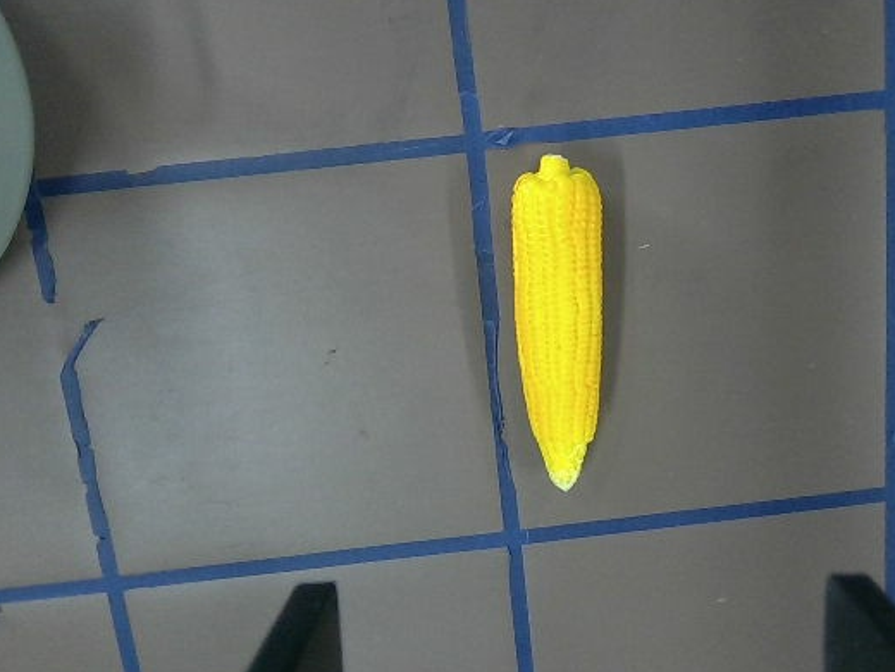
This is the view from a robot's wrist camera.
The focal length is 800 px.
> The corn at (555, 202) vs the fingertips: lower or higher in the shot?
higher
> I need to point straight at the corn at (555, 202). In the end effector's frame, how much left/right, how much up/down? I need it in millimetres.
right 5 millimeters, then up 86 millimeters
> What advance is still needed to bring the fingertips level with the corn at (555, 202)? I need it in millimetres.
roughly 256 millimeters
